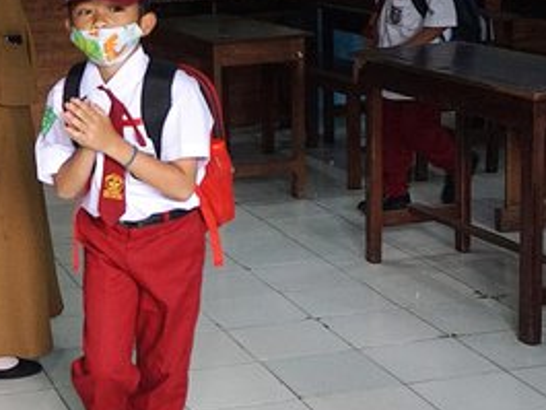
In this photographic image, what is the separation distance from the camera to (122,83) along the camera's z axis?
9.28 ft

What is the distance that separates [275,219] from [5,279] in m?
1.91

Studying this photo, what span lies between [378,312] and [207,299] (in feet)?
1.92

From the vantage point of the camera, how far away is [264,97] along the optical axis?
674cm

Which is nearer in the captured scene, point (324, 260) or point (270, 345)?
point (270, 345)

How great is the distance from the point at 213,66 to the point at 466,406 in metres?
2.43

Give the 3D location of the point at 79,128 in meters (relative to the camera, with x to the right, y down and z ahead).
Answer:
(-0.39, -0.15, 2.66)

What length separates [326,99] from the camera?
7.01 meters

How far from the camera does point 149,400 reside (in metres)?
3.03

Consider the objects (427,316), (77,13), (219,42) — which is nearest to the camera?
(77,13)

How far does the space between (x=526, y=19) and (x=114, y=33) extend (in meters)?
4.70

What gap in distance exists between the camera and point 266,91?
266 inches

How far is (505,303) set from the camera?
15.1ft

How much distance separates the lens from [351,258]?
514 centimetres

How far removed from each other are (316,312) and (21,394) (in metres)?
1.11

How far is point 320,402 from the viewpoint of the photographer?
12.4 ft

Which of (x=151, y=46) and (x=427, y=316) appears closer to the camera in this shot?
(x=427, y=316)

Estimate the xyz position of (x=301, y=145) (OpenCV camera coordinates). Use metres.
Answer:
(0.13, -0.26, 5.98)

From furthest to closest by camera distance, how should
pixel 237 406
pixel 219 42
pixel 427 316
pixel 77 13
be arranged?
pixel 219 42
pixel 427 316
pixel 237 406
pixel 77 13

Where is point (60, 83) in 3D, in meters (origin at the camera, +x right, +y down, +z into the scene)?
(-0.46, -0.26, 2.90)

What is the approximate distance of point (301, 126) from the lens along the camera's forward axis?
597cm

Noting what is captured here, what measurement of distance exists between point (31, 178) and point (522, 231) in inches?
59.6

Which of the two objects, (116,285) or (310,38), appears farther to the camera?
(310,38)
